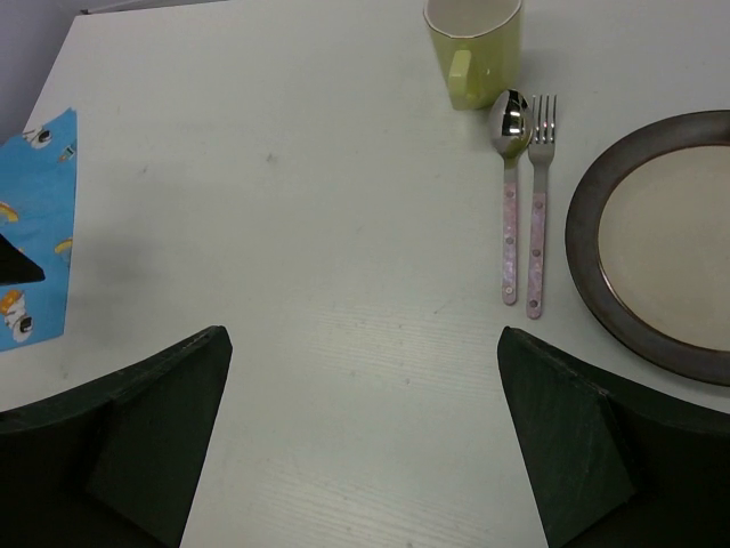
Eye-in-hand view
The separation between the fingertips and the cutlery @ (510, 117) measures 14.0 inches.
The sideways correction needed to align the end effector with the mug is 3.6 inches right.
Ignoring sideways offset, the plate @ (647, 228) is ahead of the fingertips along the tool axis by 7.7 inches.
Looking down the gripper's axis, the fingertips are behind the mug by 12.2 inches.
